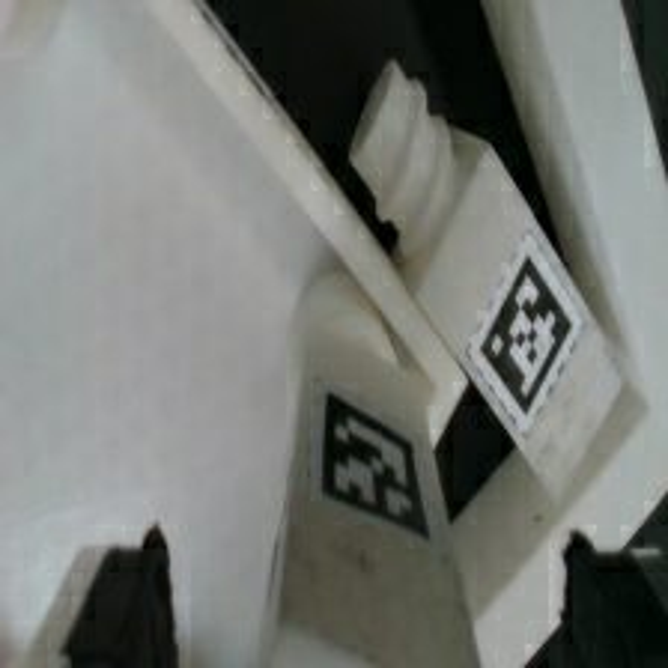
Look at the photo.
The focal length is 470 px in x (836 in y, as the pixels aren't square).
Of the point at (246, 630) and the point at (460, 141), the one farther from the camera is the point at (246, 630).
The image puts the point at (234, 526) at a depth of 17.3 centimetres.
Measured from the camera, the point at (305, 290) is 16.0 centimetres away.
The point at (79, 520) is at a depth of 16.4 centimetres.
The depth of the point at (329, 275) is 15.8 centimetres.
From the lens, the point at (237, 222) is about 15.4 centimetres away.
